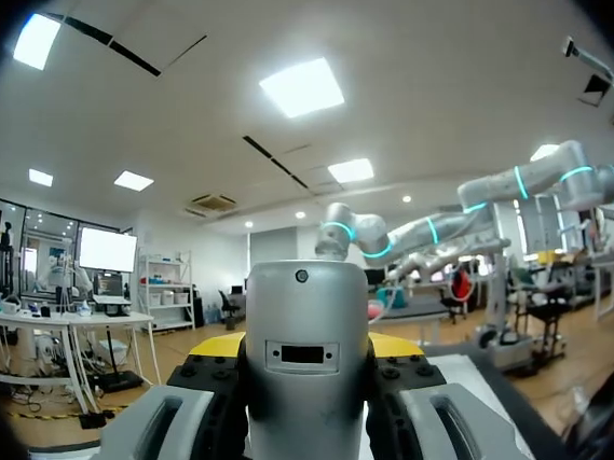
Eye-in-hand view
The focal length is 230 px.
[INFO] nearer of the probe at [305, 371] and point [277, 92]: The probe at [305, 371]
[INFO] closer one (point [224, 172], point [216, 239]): Point [224, 172]
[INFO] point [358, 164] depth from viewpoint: 10.4 ft
